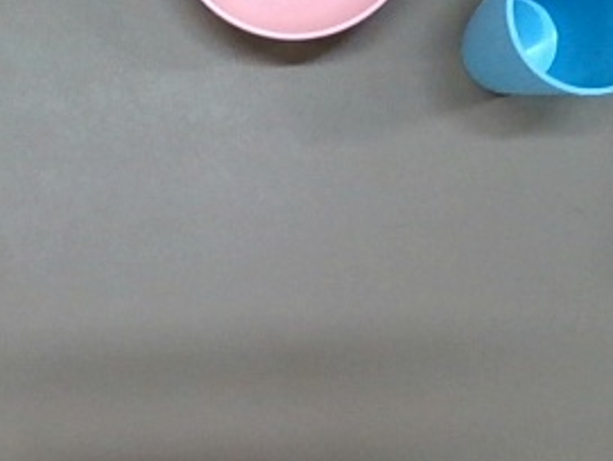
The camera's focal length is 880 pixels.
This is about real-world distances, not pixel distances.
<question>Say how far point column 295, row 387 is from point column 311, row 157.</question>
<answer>0.138m</answer>
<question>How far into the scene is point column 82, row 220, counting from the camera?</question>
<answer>0.509m</answer>
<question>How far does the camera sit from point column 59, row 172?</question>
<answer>0.507m</answer>
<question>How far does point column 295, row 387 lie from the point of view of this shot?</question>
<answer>0.531m</answer>
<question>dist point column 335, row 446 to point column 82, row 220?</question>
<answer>0.206m</answer>
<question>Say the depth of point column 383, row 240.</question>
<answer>0.537m</answer>
